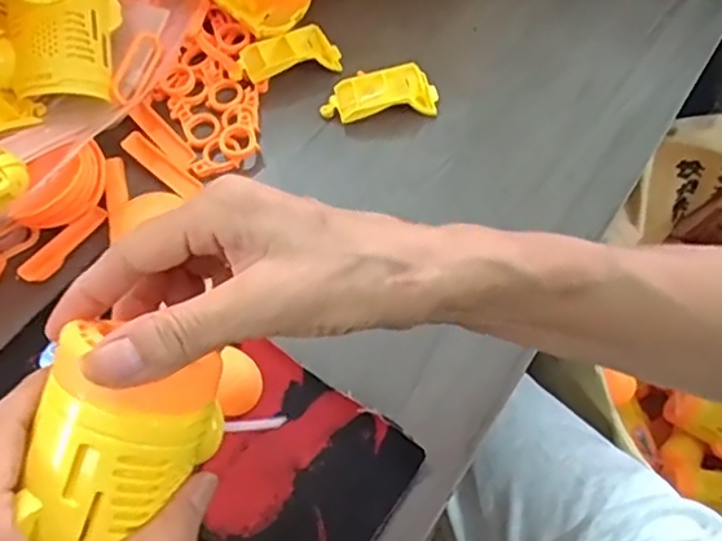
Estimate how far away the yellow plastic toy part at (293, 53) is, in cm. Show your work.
Edges: (234, 72), (342, 57)
Physical size ≈ 7.4 cm
Apparent size = √((342 − 234)² + (72 − 57)²) = 109 px
Focal length ≈ 720 px
Depth = focal length × physical size ÷ apparent size = 720 × 7.4 ÷ 109 = 48.9 cm
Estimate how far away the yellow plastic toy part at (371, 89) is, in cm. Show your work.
Edges: (319, 108), (439, 98)
Physical size ≈ 8.0 cm
Apparent size = √((439 − 319)² + (108 − 98)²) = 120 px
Depth = focal length × physical size ÷ apparent size = 720 × 8.0 ÷ 120 = 48.0 cm
